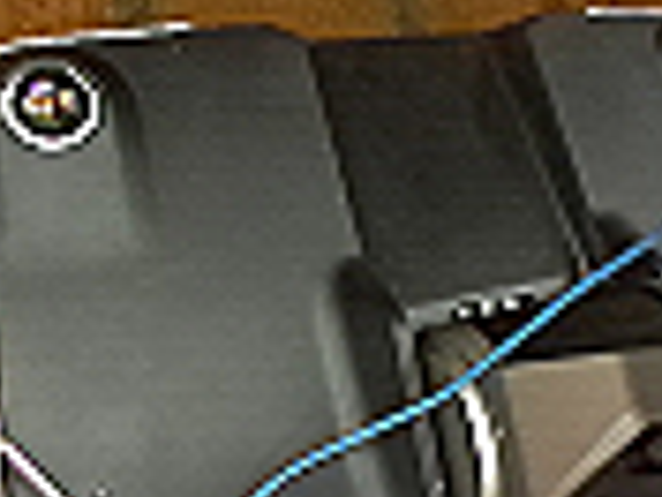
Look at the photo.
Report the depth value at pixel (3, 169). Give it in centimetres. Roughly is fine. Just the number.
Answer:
42
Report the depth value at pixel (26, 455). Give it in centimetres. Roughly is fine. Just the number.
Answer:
39
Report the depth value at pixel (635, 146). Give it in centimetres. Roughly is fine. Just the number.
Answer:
54
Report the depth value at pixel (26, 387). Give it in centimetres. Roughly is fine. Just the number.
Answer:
40
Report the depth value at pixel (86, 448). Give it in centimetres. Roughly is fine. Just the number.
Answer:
40
